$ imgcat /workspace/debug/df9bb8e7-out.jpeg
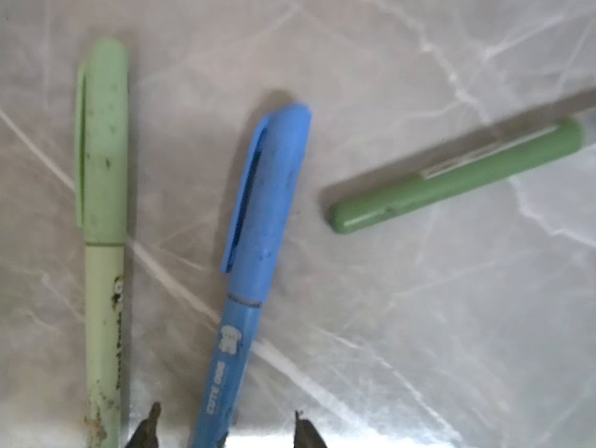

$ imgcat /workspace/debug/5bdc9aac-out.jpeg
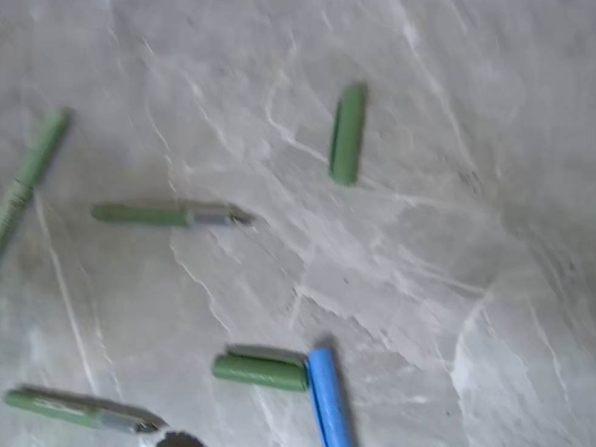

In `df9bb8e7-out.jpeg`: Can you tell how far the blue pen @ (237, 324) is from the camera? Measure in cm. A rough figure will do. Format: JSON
{"estimate_cm": 11}

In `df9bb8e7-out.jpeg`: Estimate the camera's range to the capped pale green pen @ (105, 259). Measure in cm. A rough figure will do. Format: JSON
{"estimate_cm": 10}

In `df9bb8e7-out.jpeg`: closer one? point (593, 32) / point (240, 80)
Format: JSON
{"estimate": "point (240, 80)"}

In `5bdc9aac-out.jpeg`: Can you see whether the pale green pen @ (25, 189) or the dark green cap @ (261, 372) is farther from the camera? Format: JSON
{"estimate": "pale green pen"}

